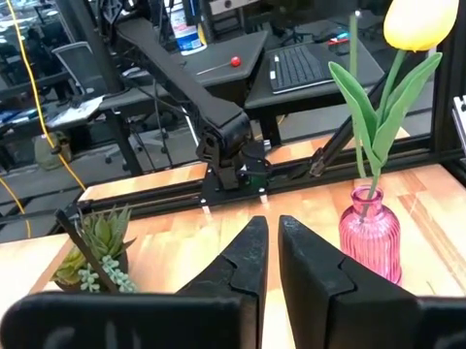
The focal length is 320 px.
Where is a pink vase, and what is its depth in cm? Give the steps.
Pixel: (370, 233)
Edges: (340, 237), (399, 234)
Size in pixels = sqrt((399 - 340)^2 + (237 - 234)^2) = 59 px
Actual size ≈ 5.8 cm
Depth = focal length * actual size / size in pixels = 320 * 5.8 / 59 = 31.5 cm
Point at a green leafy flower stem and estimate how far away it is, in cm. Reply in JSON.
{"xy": [377, 129], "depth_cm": 23.0}
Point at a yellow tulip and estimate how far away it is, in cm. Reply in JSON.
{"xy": [419, 20], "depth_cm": 16.9}
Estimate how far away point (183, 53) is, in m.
1.218
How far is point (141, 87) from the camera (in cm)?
93.1
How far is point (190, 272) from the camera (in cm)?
46.1
